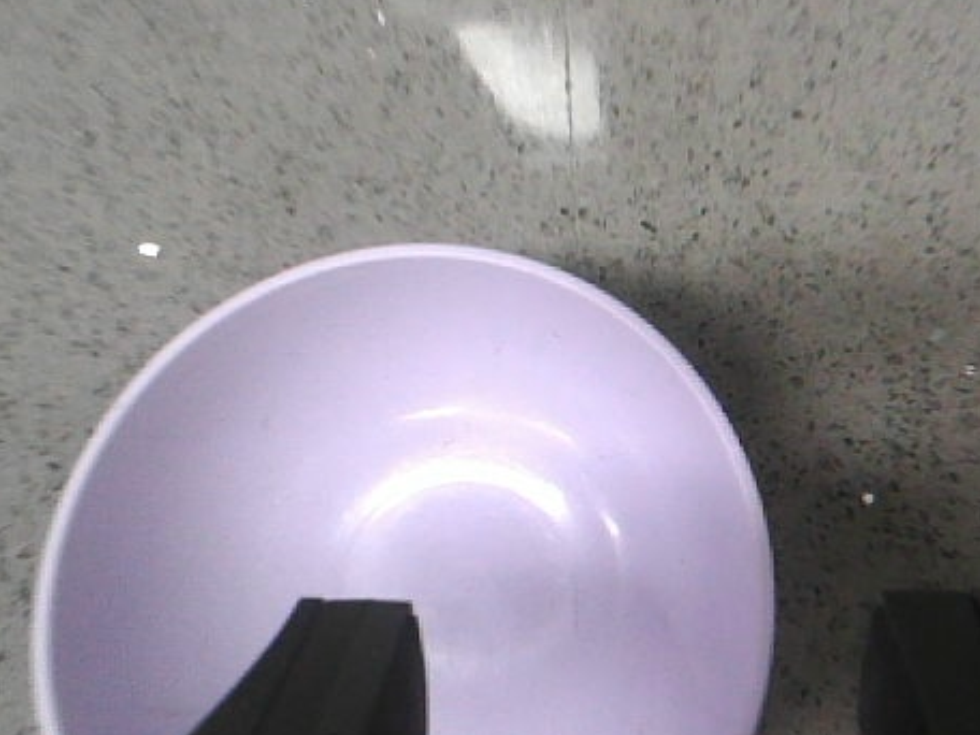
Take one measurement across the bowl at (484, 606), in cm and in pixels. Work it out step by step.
True size ≈ 13.3 cm
Opposite edges: (77, 465), (759, 702)
Size in the image = √((759 − 77)² + (702 − 465)²) = 722 px
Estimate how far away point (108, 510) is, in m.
0.20
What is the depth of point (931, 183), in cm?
27.9
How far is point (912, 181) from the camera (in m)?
0.28
